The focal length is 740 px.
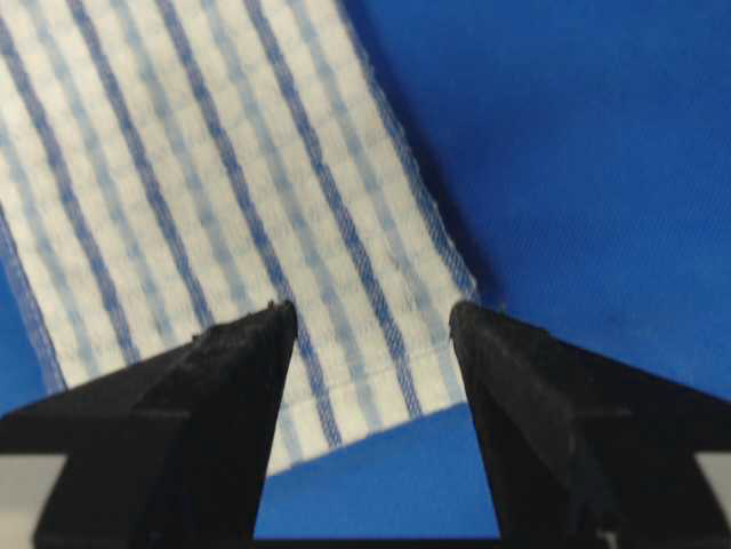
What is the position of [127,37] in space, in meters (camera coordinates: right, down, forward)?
(-0.077, -0.082, 0.246)

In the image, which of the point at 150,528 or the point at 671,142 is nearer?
the point at 150,528

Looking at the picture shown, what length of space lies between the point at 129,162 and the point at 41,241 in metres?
0.040

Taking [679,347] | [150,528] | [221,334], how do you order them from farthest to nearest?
[679,347] > [221,334] > [150,528]

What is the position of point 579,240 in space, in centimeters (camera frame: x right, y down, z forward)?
(6.8, -1.4, 23.2)

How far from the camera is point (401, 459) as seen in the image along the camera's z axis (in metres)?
0.238

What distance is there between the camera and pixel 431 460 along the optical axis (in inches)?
9.33

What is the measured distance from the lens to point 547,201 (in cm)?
23.3

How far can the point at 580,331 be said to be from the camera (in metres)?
0.232

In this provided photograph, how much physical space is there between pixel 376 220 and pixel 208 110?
0.066 meters

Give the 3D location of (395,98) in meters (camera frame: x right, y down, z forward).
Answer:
(0.011, -0.060, 0.238)

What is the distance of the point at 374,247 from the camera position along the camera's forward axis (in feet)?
0.775

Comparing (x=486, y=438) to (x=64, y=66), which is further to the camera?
(x=64, y=66)

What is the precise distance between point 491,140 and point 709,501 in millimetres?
171

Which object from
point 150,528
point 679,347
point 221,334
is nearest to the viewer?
point 150,528

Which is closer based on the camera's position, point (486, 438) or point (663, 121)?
point (486, 438)

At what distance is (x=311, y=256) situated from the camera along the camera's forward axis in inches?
9.32

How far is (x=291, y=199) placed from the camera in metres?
0.238

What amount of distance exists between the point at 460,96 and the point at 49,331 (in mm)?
155

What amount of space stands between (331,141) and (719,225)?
0.123m

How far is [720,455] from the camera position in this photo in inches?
3.13

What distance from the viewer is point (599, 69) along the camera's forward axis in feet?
0.763

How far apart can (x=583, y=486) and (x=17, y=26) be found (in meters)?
0.243
